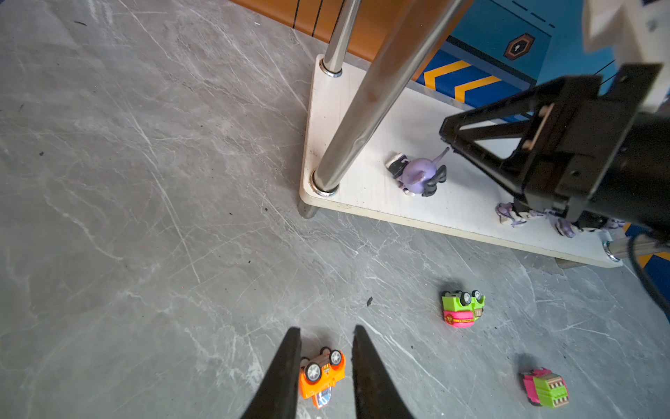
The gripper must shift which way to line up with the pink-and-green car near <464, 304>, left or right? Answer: Right.
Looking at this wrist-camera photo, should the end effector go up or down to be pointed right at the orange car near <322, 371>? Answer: Down.
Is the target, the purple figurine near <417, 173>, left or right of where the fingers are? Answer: Right.
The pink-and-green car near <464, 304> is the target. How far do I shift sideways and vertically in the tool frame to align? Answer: 6.4 inches to the right; 5.2 inches down.
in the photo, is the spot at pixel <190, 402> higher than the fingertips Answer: No.
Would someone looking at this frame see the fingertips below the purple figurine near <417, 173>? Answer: Yes.
